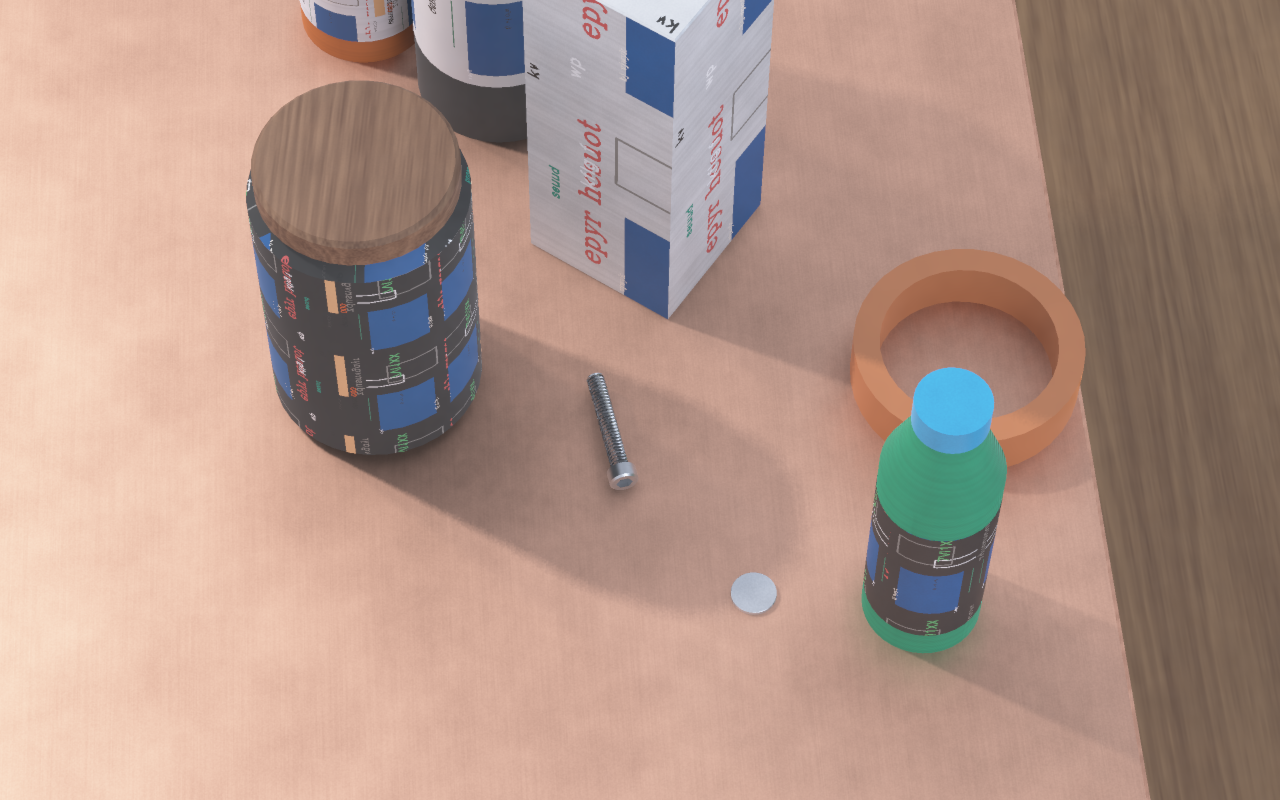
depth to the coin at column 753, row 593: 1.34m
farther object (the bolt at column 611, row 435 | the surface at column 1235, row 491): the surface at column 1235, row 491
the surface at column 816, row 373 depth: 1.41m
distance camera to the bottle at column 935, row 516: 1.24m
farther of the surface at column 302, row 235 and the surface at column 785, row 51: the surface at column 785, row 51
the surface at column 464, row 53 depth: 1.42m
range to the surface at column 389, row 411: 1.35m
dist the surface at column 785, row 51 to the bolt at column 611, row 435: 0.23m
